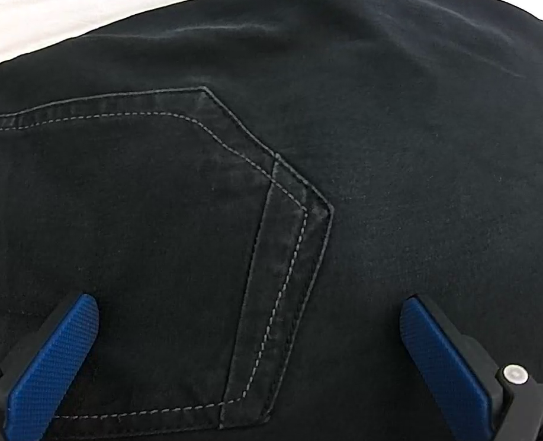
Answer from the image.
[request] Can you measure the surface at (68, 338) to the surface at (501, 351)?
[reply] Approximately 0.139 m
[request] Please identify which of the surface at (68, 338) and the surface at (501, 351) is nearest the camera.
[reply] The surface at (68, 338)
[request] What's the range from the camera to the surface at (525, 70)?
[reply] Approximately 0.152 m
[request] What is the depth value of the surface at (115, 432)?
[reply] Approximately 0.090 m
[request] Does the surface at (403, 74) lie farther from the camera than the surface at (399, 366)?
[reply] Yes
